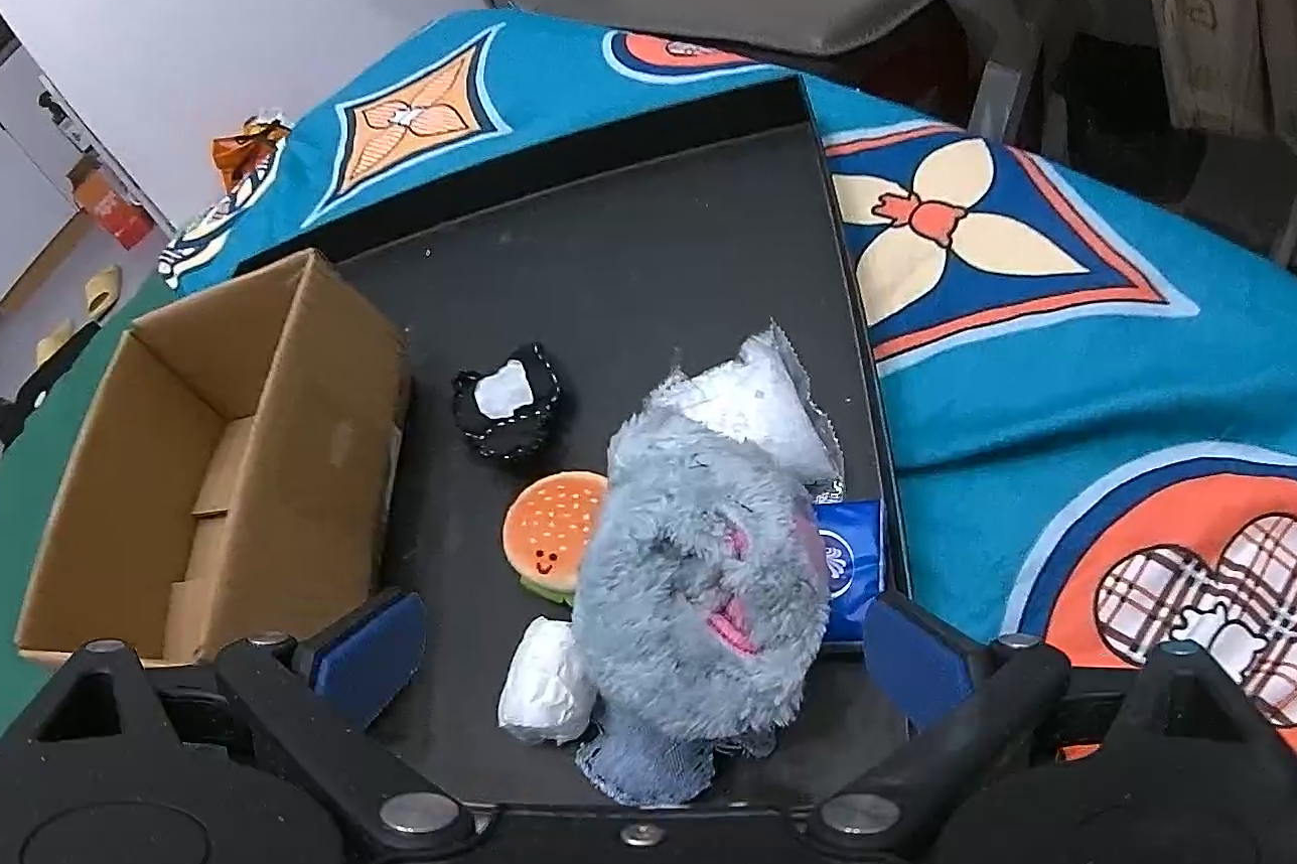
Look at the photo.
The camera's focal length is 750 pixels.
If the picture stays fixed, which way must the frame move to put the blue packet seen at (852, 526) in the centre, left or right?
Right
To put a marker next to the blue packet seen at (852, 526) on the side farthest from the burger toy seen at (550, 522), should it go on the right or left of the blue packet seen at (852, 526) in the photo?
Right
